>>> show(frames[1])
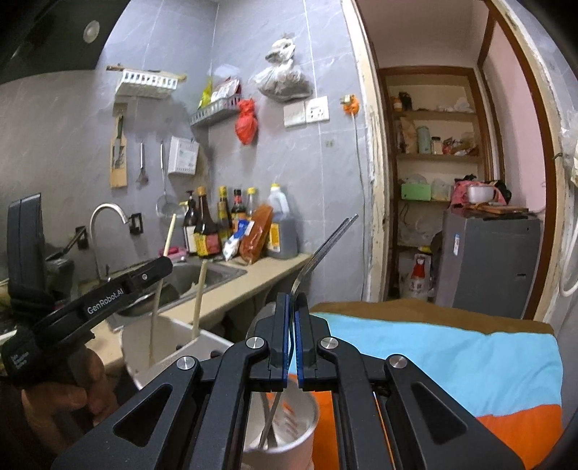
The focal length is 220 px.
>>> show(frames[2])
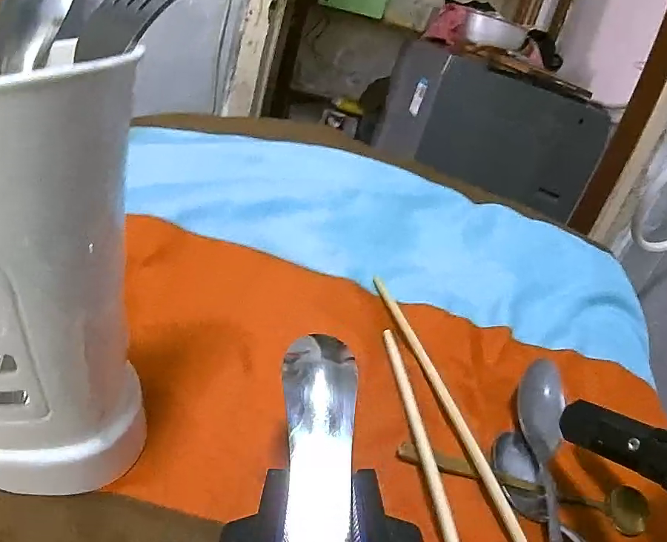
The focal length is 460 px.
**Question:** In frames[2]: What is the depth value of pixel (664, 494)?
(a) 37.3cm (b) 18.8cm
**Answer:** b

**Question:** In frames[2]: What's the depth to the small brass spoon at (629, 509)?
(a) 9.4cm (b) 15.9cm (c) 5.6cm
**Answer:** b

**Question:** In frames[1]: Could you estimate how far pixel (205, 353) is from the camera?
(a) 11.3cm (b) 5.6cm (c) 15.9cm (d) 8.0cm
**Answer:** c

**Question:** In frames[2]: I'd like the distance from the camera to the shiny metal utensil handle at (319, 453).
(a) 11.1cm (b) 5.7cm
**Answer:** a

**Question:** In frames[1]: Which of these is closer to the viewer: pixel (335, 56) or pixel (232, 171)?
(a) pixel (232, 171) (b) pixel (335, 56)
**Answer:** b

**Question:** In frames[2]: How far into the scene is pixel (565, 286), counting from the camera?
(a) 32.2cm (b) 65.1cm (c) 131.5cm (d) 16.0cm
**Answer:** a

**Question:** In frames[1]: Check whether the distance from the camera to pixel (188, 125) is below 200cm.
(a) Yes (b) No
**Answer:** a

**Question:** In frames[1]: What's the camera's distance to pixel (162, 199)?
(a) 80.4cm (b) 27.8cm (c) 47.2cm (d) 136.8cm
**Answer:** a

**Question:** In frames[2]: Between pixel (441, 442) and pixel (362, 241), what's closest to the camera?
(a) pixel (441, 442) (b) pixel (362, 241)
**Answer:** a

